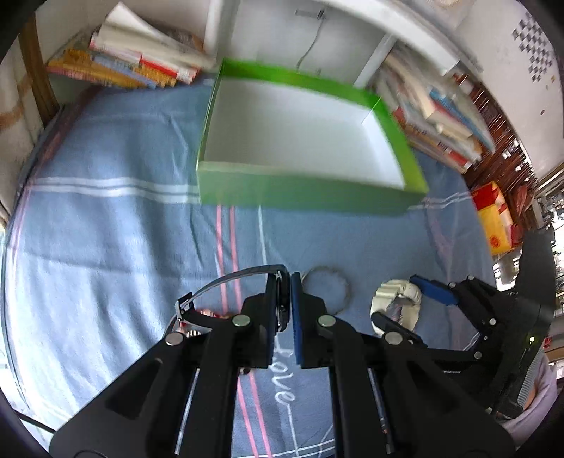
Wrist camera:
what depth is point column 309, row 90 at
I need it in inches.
11.9 inches or so.

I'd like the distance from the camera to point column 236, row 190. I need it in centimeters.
Looks like 20.3 centimeters.

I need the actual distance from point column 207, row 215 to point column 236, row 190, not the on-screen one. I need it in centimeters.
~4.7 centimeters

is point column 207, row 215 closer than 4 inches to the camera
nope

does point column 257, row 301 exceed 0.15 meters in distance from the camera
nope

